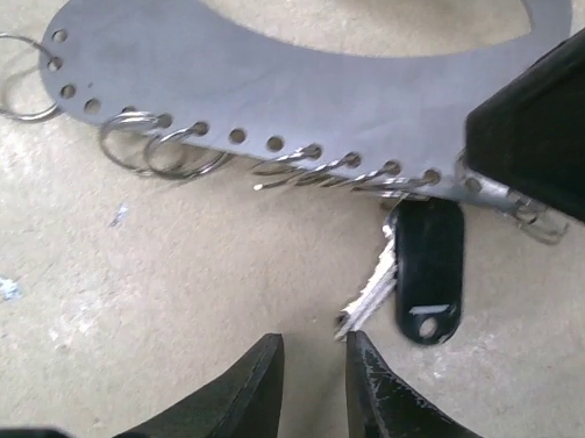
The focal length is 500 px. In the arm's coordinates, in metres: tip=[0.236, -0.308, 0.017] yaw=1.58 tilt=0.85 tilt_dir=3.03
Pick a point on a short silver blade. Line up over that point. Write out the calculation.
Short silver blade: at (369, 294)
Going straight down, the gripper lands at: (313, 339)
Error right in the image: about 0.017 m
Error up in the image: about 0.014 m
Image right, in the arm's axes = (cos(yaw), sin(yaw)) = (cos(1.58), sin(1.58)) = (-0.009, 1.000)
Image up, in the arm's axes = (-sin(yaw), cos(yaw)) = (-1.000, -0.009)
Move = error right * image right + error up * image up = 0.017 * (-0.009, 1.000) + 0.014 * (-1.000, -0.009) = (-0.014, 0.017) m
New position = tip + move = (0.236, -0.308) + (-0.014, 0.017) = (0.222, -0.291) m
Length of the move = sqrt((-0.014)^2 + 0.017^2) = 0.022 m
Lined up to begin with (within 0.02 m)? 0.022 >= 0.02, so no
